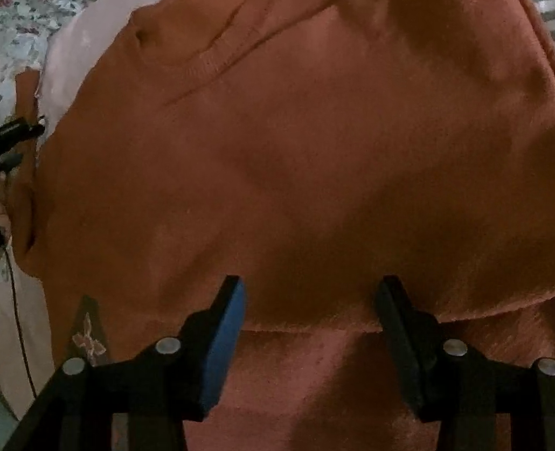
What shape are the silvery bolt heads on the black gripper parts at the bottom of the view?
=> They are round.
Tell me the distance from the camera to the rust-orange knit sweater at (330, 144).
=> Approx. 15.2 centimetres
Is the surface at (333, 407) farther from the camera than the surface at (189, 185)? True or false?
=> False
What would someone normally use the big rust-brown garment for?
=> It is normally worn as clothing on the upper body.
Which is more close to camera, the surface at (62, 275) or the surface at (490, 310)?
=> The surface at (490, 310)
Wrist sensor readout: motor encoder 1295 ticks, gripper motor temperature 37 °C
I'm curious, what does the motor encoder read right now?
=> 1295 ticks
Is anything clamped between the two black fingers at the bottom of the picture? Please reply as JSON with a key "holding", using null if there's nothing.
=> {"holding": null}
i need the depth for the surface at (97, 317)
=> Approx. 24.7 centimetres
